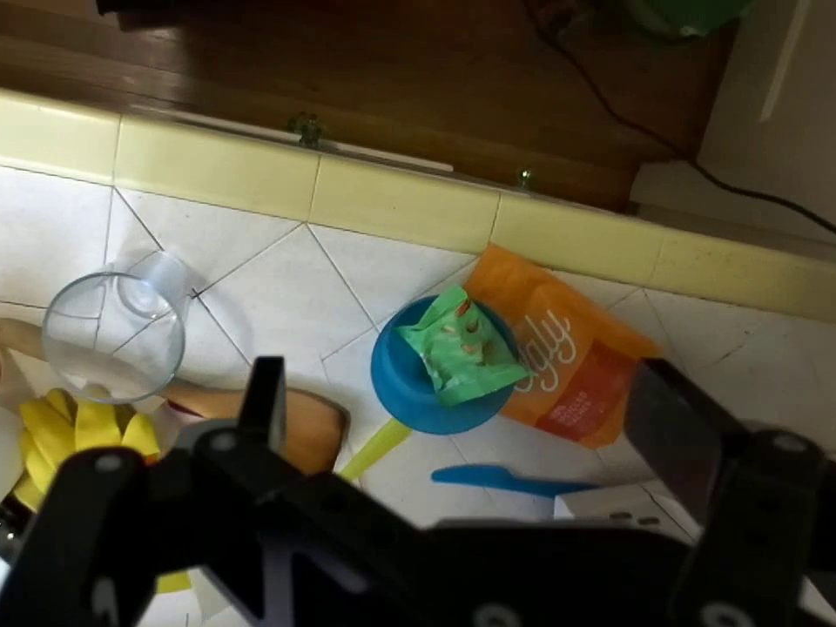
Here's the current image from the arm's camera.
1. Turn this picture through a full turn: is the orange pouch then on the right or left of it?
Right
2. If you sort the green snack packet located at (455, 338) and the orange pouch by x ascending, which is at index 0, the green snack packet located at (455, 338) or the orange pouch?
The green snack packet
